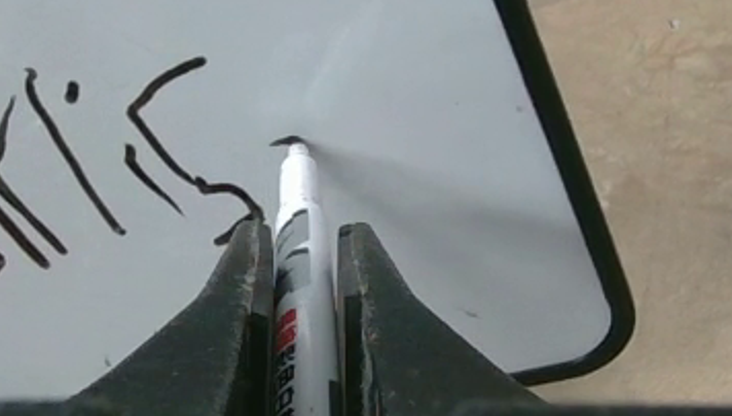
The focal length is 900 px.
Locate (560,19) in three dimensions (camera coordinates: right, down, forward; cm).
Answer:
(6.7, -6.6, 31.1)

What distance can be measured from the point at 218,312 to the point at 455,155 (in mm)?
91

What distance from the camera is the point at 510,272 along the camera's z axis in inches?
8.61

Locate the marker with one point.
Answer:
(290, 239)

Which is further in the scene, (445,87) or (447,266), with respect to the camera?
(447,266)

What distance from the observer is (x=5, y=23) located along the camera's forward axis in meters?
0.19

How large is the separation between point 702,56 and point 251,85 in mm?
161

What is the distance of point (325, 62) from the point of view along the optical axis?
18.8 centimetres

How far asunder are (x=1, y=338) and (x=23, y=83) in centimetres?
8.9

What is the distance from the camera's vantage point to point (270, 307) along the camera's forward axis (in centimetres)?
12.7

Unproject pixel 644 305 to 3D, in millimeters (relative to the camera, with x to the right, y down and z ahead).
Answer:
(79, 27, 260)

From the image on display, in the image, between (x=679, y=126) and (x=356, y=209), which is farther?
(x=679, y=126)

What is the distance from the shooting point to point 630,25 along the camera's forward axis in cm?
30.0

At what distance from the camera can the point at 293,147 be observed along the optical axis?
7.83 inches

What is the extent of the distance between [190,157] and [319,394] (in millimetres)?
109

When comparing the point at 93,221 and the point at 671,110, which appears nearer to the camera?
the point at 93,221

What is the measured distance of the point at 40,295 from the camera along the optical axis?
0.24 meters

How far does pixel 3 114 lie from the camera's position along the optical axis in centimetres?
20.6
